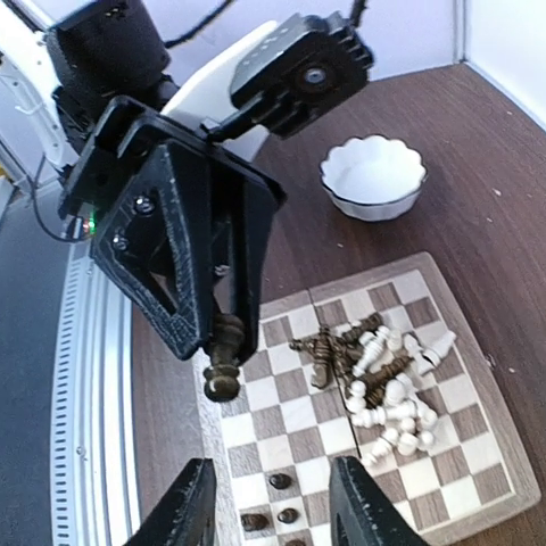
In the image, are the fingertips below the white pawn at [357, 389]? Yes.
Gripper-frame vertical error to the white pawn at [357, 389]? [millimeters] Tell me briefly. Go 128 mm down.
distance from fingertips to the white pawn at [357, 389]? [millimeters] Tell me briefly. The gap is 233 mm.
